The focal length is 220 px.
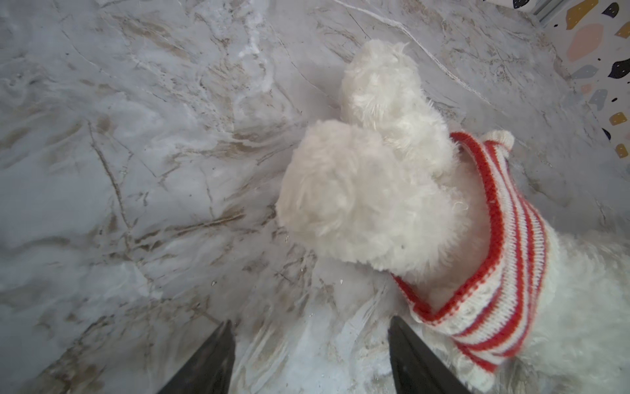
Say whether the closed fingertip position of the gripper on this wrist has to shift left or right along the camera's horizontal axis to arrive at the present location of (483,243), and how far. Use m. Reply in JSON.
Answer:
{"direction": "right", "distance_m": 0.099}

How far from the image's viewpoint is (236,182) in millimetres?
194

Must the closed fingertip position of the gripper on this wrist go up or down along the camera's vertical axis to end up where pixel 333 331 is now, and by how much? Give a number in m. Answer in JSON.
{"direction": "down", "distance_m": 0.043}

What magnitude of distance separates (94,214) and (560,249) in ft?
1.050

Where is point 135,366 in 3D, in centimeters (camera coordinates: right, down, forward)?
(-11.2, 9.4, 14.0)

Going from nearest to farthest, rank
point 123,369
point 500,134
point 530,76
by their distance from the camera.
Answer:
1. point 123,369
2. point 500,134
3. point 530,76

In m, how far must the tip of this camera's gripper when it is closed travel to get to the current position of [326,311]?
0.094

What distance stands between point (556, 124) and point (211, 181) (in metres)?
0.547

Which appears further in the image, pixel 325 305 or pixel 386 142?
pixel 325 305

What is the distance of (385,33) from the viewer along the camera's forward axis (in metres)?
0.320

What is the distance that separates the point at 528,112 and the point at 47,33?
1.981 feet

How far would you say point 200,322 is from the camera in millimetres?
157

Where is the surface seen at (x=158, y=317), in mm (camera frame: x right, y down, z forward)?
(-104, 70, 151)

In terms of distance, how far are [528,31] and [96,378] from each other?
0.793 meters

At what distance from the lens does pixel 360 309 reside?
0.624 feet

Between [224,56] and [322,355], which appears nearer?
[322,355]

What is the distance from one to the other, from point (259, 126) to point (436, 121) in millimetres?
154

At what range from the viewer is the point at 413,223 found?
11.4 cm

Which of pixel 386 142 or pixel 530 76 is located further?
pixel 530 76

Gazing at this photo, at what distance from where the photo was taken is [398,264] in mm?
125

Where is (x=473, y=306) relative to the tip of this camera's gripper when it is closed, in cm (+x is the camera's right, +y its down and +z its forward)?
(8.8, -0.2, 2.4)

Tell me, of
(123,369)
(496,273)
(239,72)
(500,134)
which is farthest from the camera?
(239,72)

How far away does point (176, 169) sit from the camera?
0.183 metres

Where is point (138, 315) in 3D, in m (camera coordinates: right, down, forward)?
(-0.116, 0.067, 0.149)

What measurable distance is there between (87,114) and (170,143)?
0.063 metres

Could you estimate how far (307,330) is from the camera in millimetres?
174

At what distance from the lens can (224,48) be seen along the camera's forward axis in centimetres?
23.3
